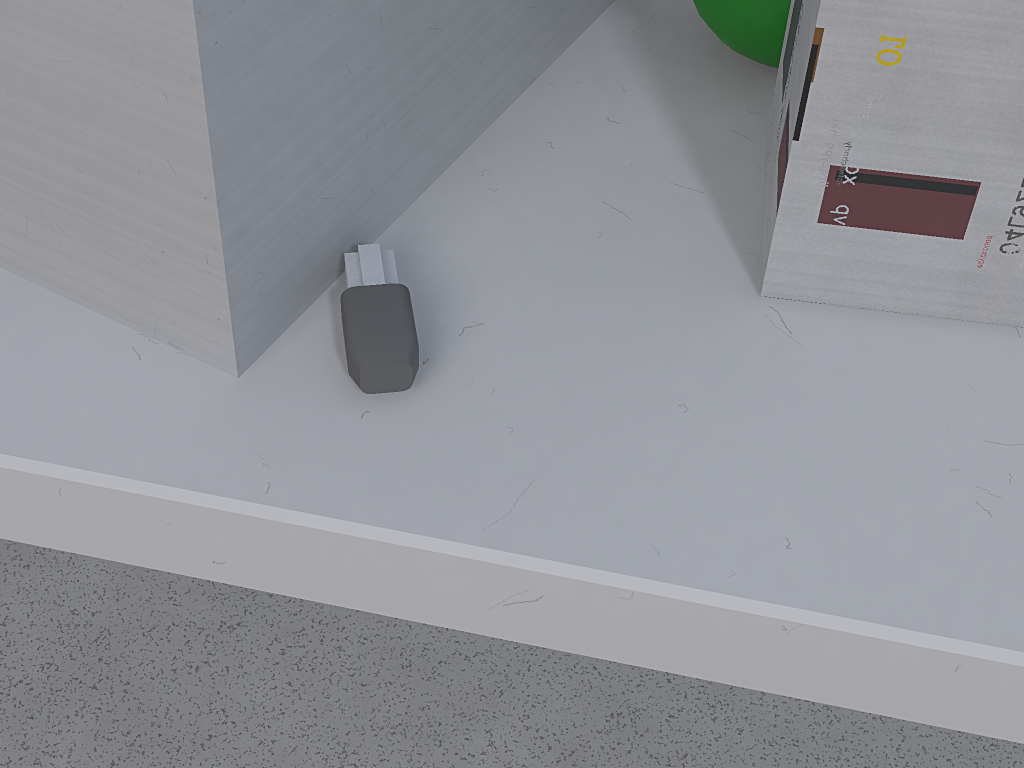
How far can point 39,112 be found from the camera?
0.336 m

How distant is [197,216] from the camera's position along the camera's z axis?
330 mm

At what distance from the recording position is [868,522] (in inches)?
13.31

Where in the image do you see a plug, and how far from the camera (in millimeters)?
[378, 323], 357 millimeters

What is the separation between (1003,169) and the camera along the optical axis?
1.149 ft

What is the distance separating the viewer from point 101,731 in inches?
43.71

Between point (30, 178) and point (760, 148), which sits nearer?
point (30, 178)

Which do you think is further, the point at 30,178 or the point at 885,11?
the point at 30,178

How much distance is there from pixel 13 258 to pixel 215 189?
0.082m

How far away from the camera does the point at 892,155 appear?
13.84 inches

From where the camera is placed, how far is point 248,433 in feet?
1.145

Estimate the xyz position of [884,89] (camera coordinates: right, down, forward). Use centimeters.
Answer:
(8.0, -6.3, 34.0)

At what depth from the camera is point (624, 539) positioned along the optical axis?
1.090 ft

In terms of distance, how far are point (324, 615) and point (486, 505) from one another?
0.872m

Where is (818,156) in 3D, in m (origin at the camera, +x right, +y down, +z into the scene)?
(0.068, -0.051, 0.354)

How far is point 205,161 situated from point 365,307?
58 mm

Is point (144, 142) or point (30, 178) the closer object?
point (144, 142)

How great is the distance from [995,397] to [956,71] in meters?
0.078
